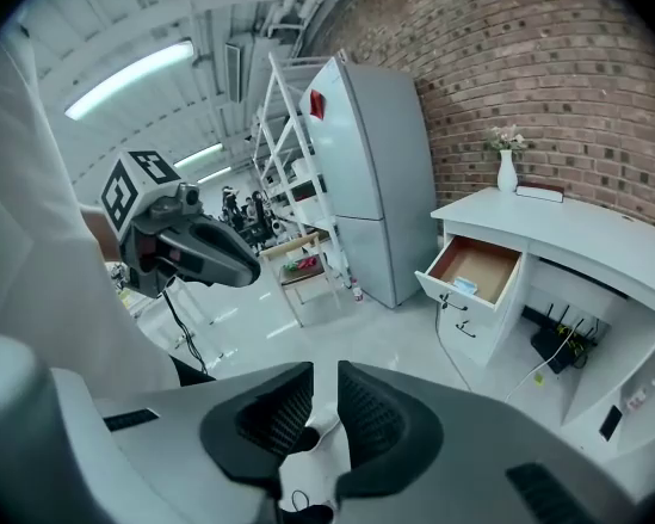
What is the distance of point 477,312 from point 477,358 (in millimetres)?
570

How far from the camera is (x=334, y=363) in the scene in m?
1.140

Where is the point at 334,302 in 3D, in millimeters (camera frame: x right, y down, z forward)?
(70, 391, 1709)

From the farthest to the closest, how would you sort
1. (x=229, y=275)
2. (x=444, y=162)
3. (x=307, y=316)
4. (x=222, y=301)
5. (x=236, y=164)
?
1. (x=236, y=164)
2. (x=222, y=301)
3. (x=307, y=316)
4. (x=444, y=162)
5. (x=229, y=275)

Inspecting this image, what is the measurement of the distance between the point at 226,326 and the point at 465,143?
2726mm

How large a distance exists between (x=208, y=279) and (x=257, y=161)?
432.0 centimetres

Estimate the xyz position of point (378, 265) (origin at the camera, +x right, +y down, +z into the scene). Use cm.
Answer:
(37.7, 2.5, 130.3)

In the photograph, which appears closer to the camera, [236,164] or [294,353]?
[294,353]

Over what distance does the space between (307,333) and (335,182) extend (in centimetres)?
122.9

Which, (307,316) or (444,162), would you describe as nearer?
(444,162)

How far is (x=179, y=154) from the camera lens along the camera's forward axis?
320.1 cm

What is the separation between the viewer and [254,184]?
515.2 cm

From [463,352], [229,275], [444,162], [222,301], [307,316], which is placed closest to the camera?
[229,275]

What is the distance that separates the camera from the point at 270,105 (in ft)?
5.113

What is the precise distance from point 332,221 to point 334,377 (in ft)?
4.063

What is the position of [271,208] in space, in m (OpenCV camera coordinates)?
(-1.207, -1.170, 3.740)

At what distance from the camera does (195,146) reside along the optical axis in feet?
10.694

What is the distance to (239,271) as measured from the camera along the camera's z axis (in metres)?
0.177

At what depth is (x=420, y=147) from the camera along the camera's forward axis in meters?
1.056

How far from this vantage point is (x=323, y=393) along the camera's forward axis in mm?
963

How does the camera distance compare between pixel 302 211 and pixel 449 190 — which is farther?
pixel 302 211

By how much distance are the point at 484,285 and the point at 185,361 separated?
2.508m

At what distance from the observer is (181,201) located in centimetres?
17.1
